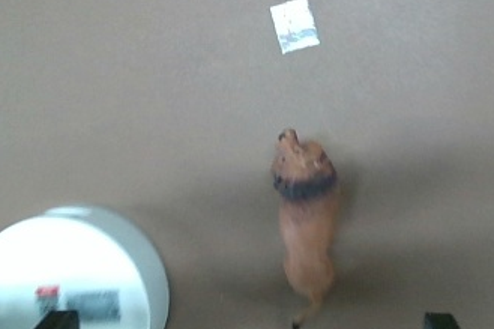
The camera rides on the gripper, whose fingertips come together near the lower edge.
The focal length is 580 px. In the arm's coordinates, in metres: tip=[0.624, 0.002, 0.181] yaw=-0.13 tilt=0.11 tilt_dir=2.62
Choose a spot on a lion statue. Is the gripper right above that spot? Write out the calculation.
Lion statue: at (304, 220)
Spot straight below the gripper: (299, 212)
Gap right in the picture ~ 0.002 m
Gap up in the picture ~ -0.005 m
Picture right, in the arm's axes = (cos(yaw), sin(yaw)) = (cos(-0.13), sin(-0.13)) = (0.992, -0.130)
Picture up, in the arm's axes = (-sin(yaw), cos(yaw)) = (0.130, 0.992)
Move = gap right * picture right + gap up * picture up = 0.002 * (0.992, -0.130) + (-0.005) * (0.130, 0.992) = (0.001, -0.005) m
Goal = tip + move = (0.624, 0.002) + (0.001, -0.005) = (0.625, -0.003) m
Length of the move = sqrt(0.001**2 + (-0.005)**2) = 0.005 m
Lined up (within 0.02 m)? 0.005 < 0.02, so yes
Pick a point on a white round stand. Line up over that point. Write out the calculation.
White round stand: at (77, 296)
Spot straight below the gripper: (299, 212)
Gap right in the picture ~ -0.136 m
Gap up in the picture ~ -0.058 m
Picture right, in the arm's axes = (cos(yaw), sin(yaw)) = (cos(-0.13), sin(-0.13)) = (0.992, -0.130)
Picture up, in the arm's axes = (-sin(yaw), cos(yaw)) = (0.130, 0.992)
Move = gap right * picture right + gap up * picture up = -0.136 * (0.992, -0.130) + (-0.058) * (0.130, 0.992) = (-0.142, -0.040) m
Goal = tip + move = (0.624, 0.002) + (-0.142, -0.040) = (0.482, -0.038) m
Length of the move = sqrt((-0.142)**2 + (-0.040)**2) = 0.148 m
Lined up before the move (within 0.02 m)? 0.148 >= 0.02, so no
